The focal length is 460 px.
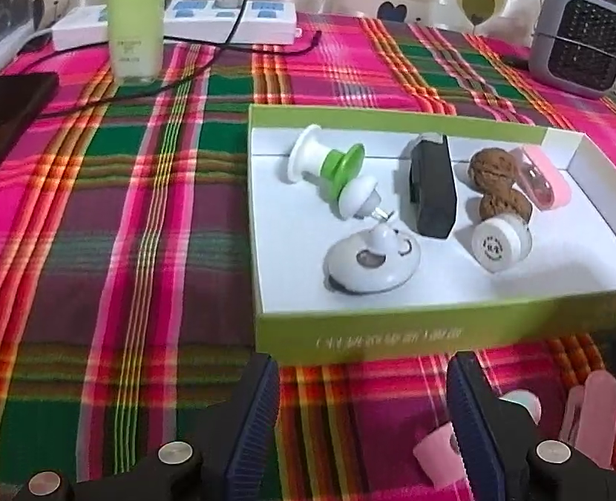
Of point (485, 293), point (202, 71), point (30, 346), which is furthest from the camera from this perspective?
point (202, 71)

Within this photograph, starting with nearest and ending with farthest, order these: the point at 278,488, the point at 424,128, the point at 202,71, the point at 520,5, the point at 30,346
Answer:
the point at 278,488
the point at 30,346
the point at 424,128
the point at 202,71
the point at 520,5

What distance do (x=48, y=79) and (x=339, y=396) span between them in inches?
12.54

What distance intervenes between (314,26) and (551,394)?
0.443 metres

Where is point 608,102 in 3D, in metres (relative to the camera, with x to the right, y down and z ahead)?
(0.366, -0.185, 0.453)

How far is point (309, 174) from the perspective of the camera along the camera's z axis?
26.2 centimetres

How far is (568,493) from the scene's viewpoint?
0.058 metres

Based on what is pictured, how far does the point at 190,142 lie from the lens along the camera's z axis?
0.275 m

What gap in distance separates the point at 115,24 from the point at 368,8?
34.9 cm

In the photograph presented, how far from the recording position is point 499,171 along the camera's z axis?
0.252 meters

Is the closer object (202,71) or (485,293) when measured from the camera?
(485,293)

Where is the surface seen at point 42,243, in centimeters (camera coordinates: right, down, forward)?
(-13.9, -0.4, 21.0)

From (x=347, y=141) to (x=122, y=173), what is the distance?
0.137 meters

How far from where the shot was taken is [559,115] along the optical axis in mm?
387

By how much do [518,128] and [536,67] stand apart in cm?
23.1

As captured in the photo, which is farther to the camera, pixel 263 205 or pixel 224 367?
pixel 263 205

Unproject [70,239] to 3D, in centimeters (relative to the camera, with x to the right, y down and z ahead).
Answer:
(-12.4, -0.6, 21.4)

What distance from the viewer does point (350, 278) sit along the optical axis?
190 mm

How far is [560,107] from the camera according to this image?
1.328ft

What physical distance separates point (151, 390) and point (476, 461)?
0.413ft

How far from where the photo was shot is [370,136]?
0.270 meters

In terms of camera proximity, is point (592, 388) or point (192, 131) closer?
point (592, 388)

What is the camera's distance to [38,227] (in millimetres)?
218
